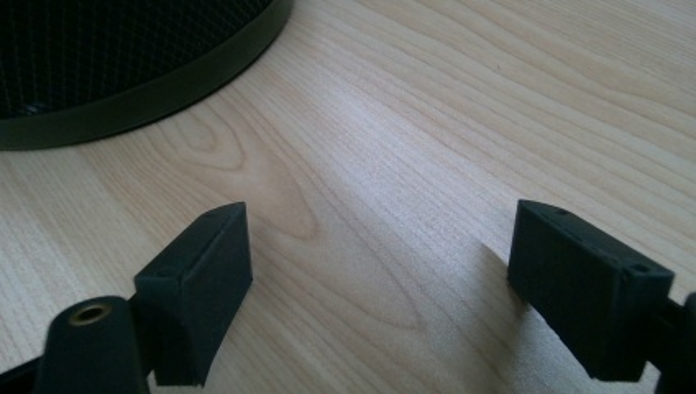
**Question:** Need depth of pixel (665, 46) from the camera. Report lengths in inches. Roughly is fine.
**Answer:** ~6 inches

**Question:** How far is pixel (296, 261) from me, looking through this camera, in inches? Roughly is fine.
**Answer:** ~4 inches

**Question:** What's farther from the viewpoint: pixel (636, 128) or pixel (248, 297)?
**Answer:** pixel (636, 128)

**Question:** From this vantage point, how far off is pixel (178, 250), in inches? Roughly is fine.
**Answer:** ~3 inches

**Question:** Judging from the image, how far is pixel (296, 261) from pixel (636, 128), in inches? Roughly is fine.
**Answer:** ~5 inches

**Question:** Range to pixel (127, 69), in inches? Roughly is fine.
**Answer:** ~4 inches

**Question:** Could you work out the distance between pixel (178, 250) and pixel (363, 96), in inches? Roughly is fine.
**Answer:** ~4 inches

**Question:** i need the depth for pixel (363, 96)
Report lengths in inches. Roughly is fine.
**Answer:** ~5 inches

